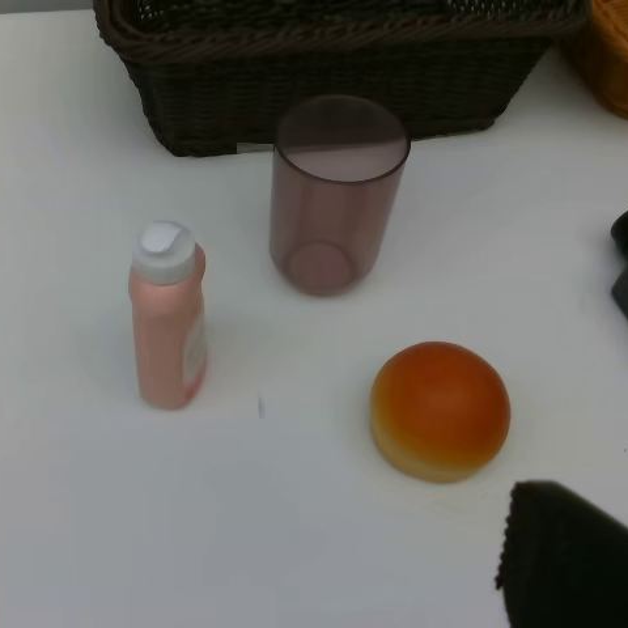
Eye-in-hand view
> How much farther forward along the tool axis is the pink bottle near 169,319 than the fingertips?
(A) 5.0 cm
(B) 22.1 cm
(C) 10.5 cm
B
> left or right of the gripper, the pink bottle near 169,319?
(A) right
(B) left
B
